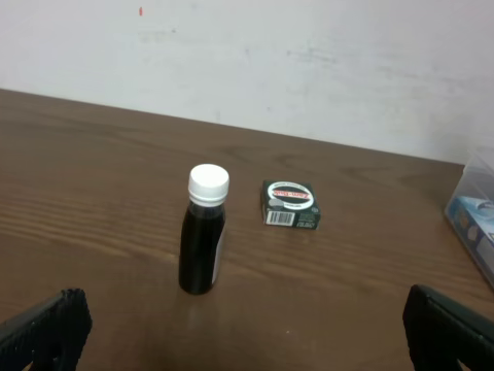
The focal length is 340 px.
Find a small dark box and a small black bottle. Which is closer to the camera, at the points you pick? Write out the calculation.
Small dark box: at (290, 207), depth ≈ 38.0 cm
Small black bottle: at (203, 227), depth ≈ 25.8 cm
Depths: 25.8 < 38.0
Closer to the camera: small black bottle
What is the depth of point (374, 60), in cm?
53.1
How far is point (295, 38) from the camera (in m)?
0.523
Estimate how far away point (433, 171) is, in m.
0.577
